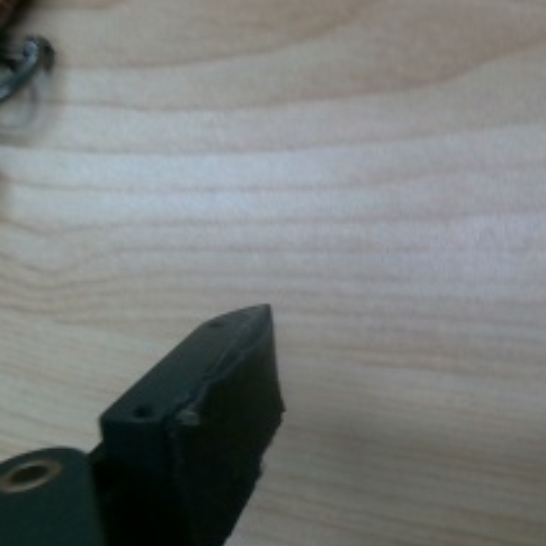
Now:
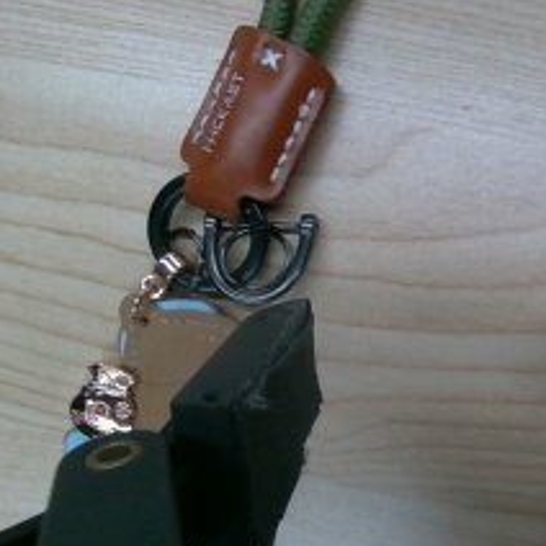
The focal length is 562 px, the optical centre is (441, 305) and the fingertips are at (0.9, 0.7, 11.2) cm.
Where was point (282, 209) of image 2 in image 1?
[14, 41]
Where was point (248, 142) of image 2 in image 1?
out of view
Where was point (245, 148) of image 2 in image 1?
out of view
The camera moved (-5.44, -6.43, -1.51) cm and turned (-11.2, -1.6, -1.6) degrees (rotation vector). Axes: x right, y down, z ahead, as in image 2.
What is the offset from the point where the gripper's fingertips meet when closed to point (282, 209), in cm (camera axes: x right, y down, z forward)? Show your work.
Match in image 1: (14, 41)
Lens distortion: small
With the camera's turn undone = (14, 41) rotated by (11.2, 1.6, 1.6) degrees = (-3, -114)
Shift in y = -114 − 209 = -323 px
Pixels from centre = -114 − 305 = -419 px
Depth = (focal length × move down − pixels from centre × move ahead) / shift = (562 × (-6.43) − (-419) × (-1.51)) / (-323) = (-3613.66 − 632.69) / (-323) = -4246.35 / (-323) = 13.1 cm
Right of the camera = (x − centre x) × depth / focal length = (282 − 441) × 13.1 / 562 = -3.7 cm
Down from the camera = (y − centre y) × depth / focal length = (209 − 305) × 13.1 / 562 = -2.2 cm
From the fingertips = (right, down, depth) − fingertips = (-3.7, -2.2, 13.1) − (0.9, 0.7, 11.2) = (-4.6, -2.9, 1.9) cm
Would closing now pinch that exact spot? no
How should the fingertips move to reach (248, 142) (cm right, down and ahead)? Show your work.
Match in image 1: out of view, so can't triangulate
Depth ≈ 11.8 cm
Right of the camera = (x − centre x) × depth / focal length = (248 − 441) × 11.8 / 562 = -4.1 cm
Down from the camera = (y − centre y) × depth / focal length = (142 − 305) × 11.8 / 562 = -3.4 cm
From the fingertips = (right, down, depth) − fingertips = (-4.1, -3.4, 11.8) − (0.9, 0.7, 11.2) = (-5.0, -4.1, 0.6) cm
Would closing now pinch that exact spot? no
